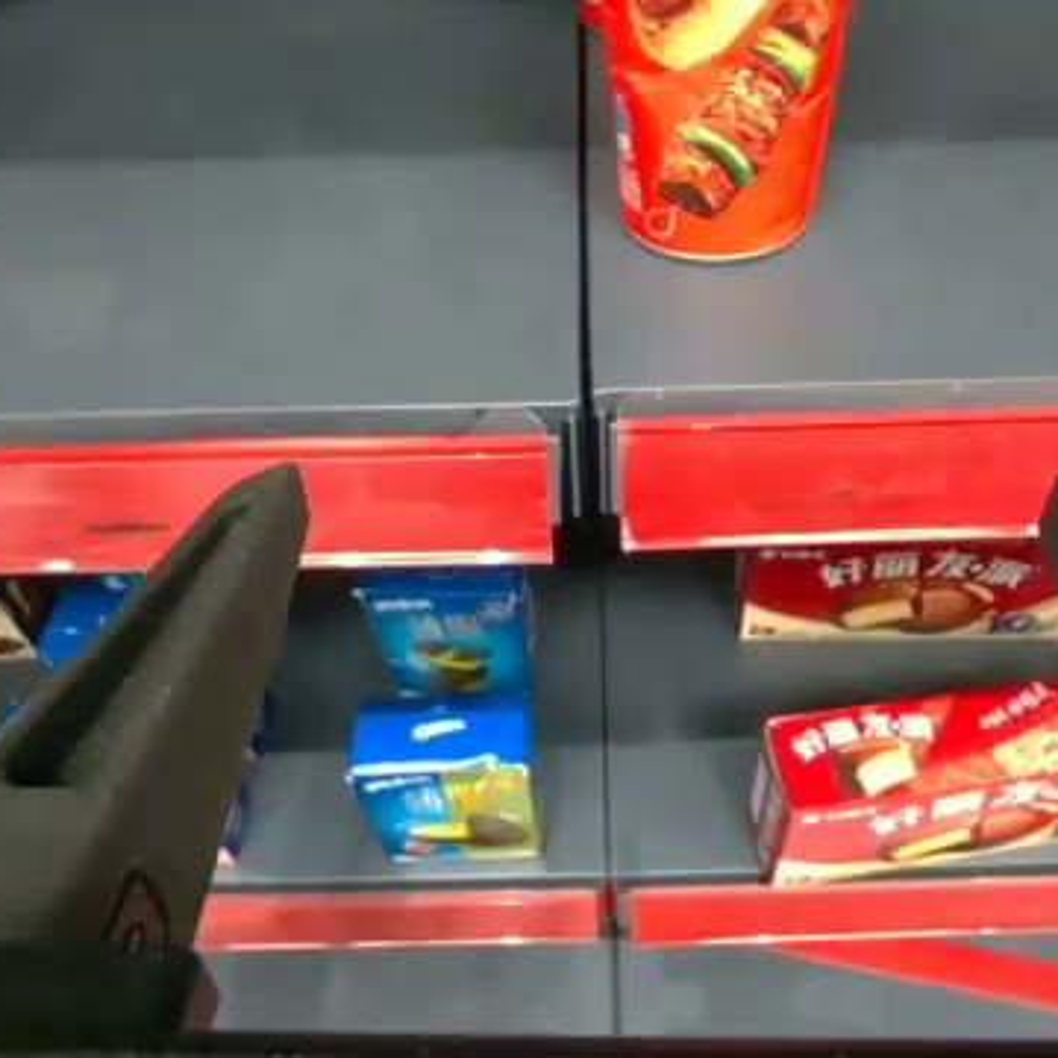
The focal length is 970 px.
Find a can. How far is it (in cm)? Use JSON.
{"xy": [724, 63], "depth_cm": 29.8}
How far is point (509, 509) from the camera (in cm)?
31.5
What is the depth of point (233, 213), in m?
0.36
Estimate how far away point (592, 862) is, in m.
0.57
